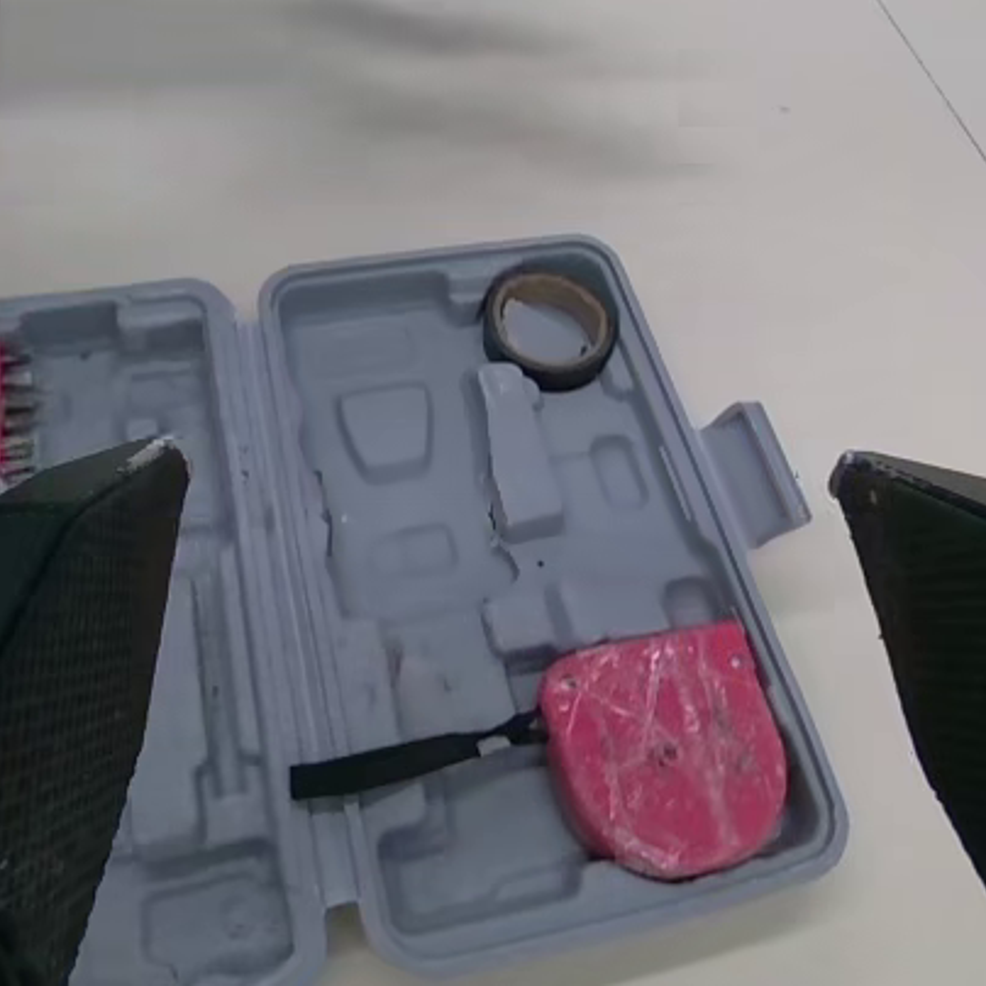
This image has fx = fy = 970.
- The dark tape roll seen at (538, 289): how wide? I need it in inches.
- ~1.7 in.
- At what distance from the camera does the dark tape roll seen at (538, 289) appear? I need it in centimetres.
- ~31.7 cm.
